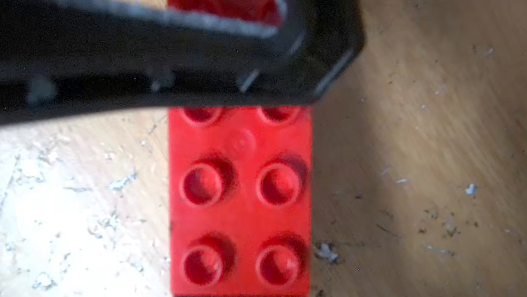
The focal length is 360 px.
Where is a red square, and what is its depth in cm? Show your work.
Location: (239, 152)
Edges: (170, 202), (310, 202)
Apparent span = 310 - 170 = 140 px
Real span ~ 3.0 cm
Depth = focal length * real span / apparent span = 360 * 3.0 / 140 = 7.7 cm
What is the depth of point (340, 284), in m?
0.136
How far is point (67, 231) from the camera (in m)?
0.139
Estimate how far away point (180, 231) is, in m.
0.078
